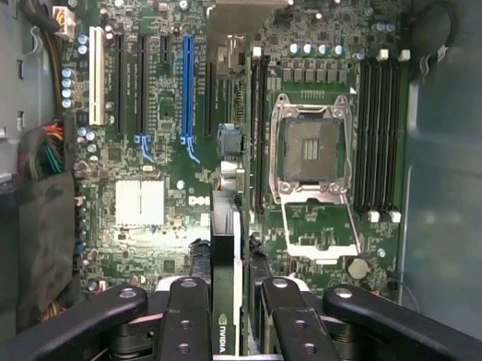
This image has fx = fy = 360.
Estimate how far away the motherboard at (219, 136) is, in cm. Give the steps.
Real size ≈ 30.3 cm
Opposite edges: (77, 141), (403, 130)
Apparent size = sqrt((403 - 77)^2 + (141 - 130)^2) = 326 px
Distance = focal length * real size / apparent size = 360 * 30.3 / 326 = 33.5 cm
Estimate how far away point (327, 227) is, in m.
0.34
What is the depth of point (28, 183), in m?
0.24
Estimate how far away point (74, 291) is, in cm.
33.1
